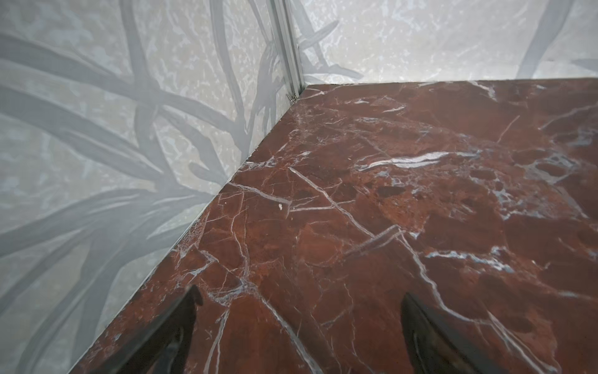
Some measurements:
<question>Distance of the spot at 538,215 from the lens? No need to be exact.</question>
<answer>17 centimeters</answer>
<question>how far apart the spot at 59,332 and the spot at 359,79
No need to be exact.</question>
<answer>55 centimeters</answer>
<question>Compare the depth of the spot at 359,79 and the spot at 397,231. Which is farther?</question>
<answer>the spot at 359,79</answer>
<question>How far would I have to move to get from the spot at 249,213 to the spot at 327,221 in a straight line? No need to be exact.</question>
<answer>9 centimeters</answer>
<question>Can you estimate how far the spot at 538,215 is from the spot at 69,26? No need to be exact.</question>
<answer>44 centimeters</answer>
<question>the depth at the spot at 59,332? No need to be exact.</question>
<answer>22 centimeters</answer>
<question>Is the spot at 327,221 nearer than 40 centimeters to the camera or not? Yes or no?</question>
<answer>yes</answer>
